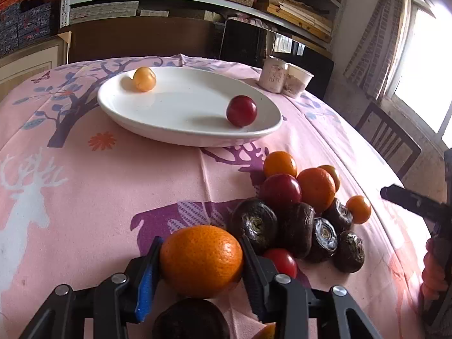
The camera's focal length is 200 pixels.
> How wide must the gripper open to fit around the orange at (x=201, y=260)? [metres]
0.04 metres.
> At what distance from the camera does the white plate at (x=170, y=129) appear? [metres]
0.16 metres.
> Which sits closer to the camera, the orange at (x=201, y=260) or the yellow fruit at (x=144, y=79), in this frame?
The orange.
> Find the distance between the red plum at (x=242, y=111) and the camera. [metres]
0.23 metres.
